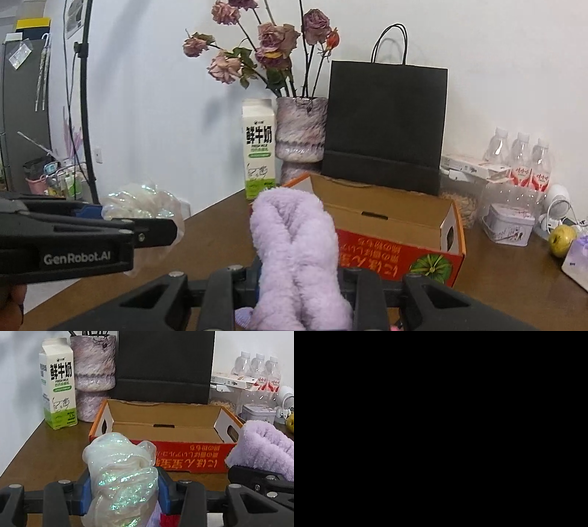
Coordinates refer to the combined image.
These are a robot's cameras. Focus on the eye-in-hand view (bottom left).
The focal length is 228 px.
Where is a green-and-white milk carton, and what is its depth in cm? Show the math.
Pixel: (59, 389)
Opposite edges: (55, 338), (61, 428)
Size in pixels = sqrt((61 - 55)^2 + (428 - 338)^2) = 90 px
Physical size: about 23.9 cm
Distance = focal length * physical size / size in pixels = 228 * 23.9 / 90 = 60.5 cm
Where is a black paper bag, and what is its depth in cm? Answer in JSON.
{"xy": [165, 356], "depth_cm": 58.1}
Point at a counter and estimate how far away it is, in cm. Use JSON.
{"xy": [29, 457], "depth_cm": 45.9}
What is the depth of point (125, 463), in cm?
13.0
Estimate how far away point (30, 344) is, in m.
0.675
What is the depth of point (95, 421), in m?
0.466
